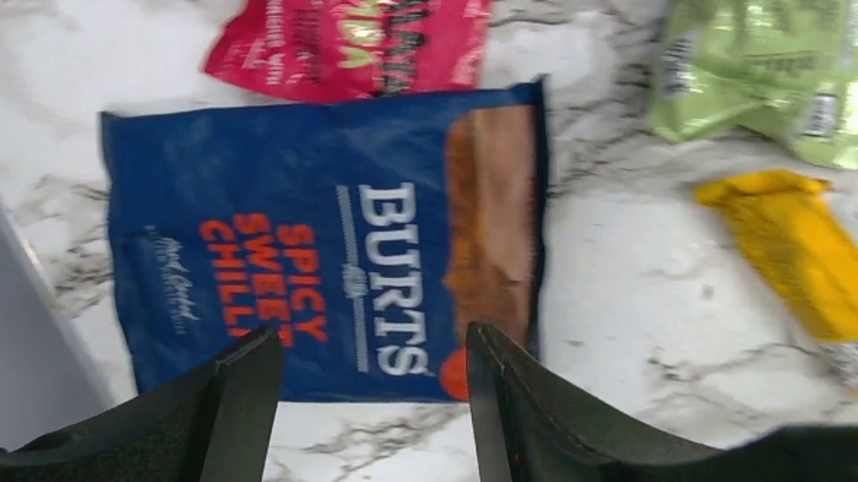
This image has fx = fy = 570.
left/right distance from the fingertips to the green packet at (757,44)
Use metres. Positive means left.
-0.118

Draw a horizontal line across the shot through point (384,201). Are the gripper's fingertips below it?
yes

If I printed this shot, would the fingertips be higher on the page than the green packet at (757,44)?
no

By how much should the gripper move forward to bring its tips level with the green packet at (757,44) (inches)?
3.2

